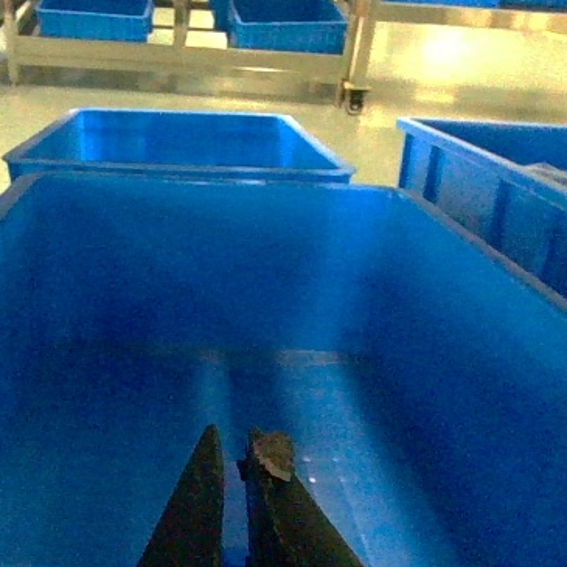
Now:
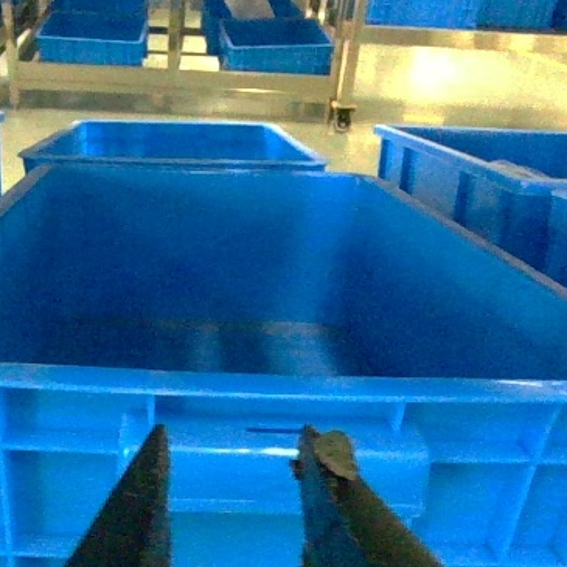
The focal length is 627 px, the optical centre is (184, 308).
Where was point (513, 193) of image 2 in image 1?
[565, 210]
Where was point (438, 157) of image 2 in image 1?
[472, 160]
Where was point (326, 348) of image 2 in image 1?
[347, 385]
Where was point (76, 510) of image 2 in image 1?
out of view
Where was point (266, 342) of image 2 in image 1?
[280, 377]
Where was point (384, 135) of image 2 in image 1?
[409, 130]
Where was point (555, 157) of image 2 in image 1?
out of view
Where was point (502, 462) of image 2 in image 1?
out of view
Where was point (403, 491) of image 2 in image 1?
out of view
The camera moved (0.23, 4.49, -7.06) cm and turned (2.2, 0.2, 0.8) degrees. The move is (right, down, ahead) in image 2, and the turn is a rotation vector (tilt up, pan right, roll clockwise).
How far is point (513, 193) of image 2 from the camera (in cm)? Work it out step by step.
Same point in image 1: (565, 210)
Lens distortion: small
With the camera's turn undone = (565, 210) rotated by (-2.2, -0.2, -0.8) degrees = (559, 229)
Shift in x = 559 − 513 = 46 px
Pixels from centre = 559 − 184 = 375 px
Depth = (focal length × move right − pixels from centre × move ahead) ÷ shift = (627 × 0.23 − 375 × (-7.06)) ÷ 46 = (144.21 − (-2647.5)) ÷ 46 = 2791.71 ÷ 46 = 60.7 cm
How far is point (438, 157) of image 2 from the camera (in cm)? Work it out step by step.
Same point in image 1: (472, 160)
Lens distortion: small
With the camera's turn undone = (472, 160) rotated by (-2.2, -0.2, -0.8) degrees = (465, 181)
Shift in x = 465 − 438 = 27 px
Pixels from centre = 465 − 184 = 281 px
Depth = (focal length × move right − pixels from centre × move ahead) ÷ shift = (627 × 0.23 − 281 × (-7.06)) ÷ 27 = (144.21 − (-1983.86)) ÷ 27 = 2128.07 ÷ 27 = 78.8 cm
